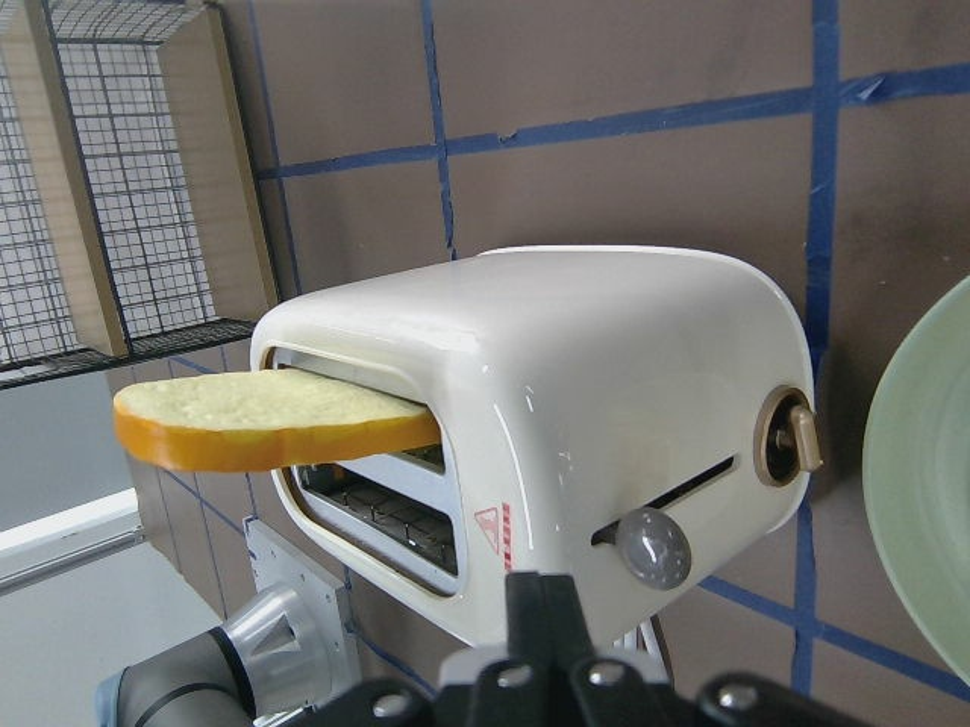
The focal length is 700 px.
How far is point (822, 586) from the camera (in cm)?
32.5
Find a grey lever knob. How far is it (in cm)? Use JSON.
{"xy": [652, 544], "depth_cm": 20.0}
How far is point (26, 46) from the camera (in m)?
0.56
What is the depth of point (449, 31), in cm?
42.1
